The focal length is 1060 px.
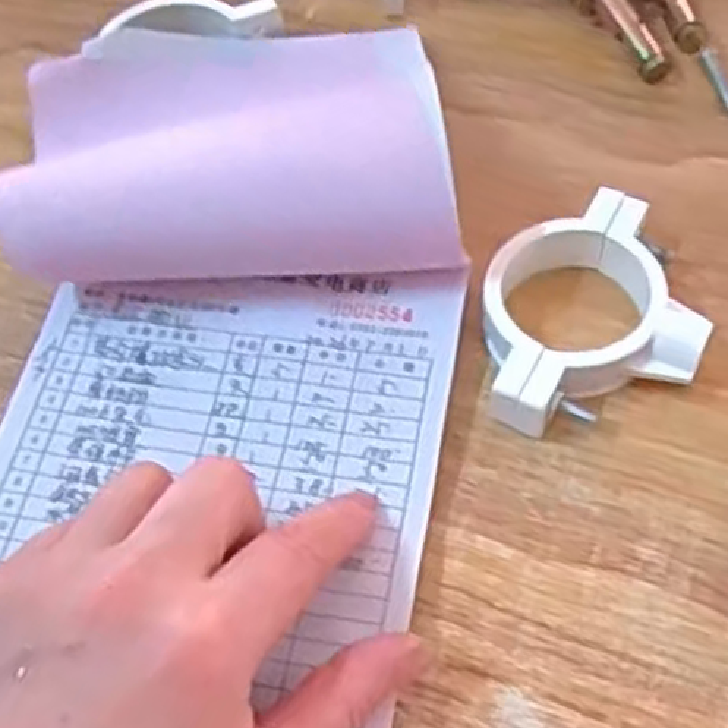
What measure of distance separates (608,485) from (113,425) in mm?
148

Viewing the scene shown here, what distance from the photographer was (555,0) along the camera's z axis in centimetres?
43.9

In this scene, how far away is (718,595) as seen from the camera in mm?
284

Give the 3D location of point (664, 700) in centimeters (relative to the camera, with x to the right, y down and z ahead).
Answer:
(7.7, 8.6, 26.8)

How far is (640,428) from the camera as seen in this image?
316mm

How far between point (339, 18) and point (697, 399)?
229 mm

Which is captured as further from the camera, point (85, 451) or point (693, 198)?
point (693, 198)

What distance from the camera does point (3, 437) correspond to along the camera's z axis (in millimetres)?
317

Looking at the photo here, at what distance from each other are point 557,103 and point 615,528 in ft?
0.575

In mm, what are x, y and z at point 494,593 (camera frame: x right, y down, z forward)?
(36, 63, 288)

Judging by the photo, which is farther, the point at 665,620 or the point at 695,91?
the point at 695,91

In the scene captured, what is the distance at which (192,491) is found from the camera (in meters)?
0.262

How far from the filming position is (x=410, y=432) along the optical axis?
1.026 ft

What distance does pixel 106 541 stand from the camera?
0.252m

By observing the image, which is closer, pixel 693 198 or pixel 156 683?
pixel 156 683

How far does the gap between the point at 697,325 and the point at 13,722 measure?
0.216m

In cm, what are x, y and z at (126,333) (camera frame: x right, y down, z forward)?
(-7.5, -1.0, 33.8)

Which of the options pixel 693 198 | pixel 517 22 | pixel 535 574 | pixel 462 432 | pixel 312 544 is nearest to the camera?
pixel 312 544

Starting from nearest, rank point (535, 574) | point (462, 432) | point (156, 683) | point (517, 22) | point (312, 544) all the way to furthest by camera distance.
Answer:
point (156, 683) < point (312, 544) < point (535, 574) < point (462, 432) < point (517, 22)

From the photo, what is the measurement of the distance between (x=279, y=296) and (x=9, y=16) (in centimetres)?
21.7

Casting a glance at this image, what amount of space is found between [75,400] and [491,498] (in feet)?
0.425

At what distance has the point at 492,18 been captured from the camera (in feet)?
1.429

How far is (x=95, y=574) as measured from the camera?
0.794 ft
